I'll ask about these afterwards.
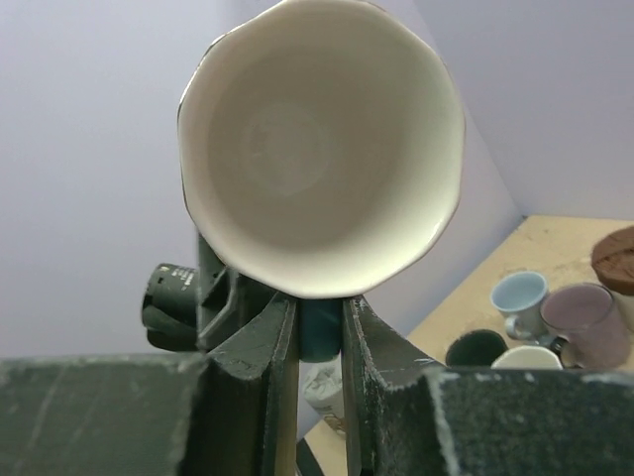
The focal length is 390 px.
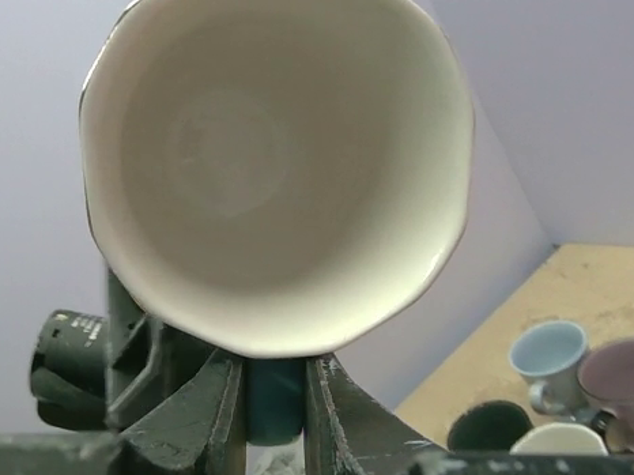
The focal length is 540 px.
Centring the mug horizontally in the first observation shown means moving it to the left.
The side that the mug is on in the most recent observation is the right.
